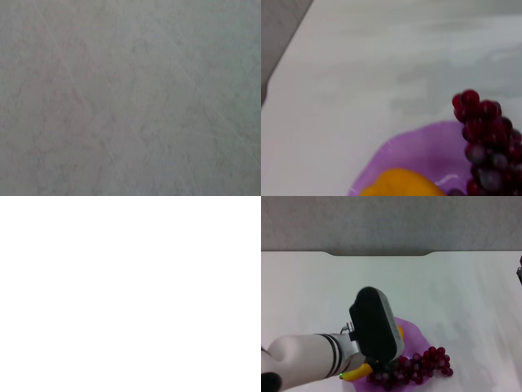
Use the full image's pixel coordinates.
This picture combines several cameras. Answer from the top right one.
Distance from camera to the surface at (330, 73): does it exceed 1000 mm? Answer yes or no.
no

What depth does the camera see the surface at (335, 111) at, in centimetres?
47.0 cm

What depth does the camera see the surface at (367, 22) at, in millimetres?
591 mm

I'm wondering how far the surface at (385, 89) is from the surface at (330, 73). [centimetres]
14.6 cm

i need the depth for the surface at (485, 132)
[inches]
9.9 in

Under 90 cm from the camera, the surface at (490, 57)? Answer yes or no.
yes

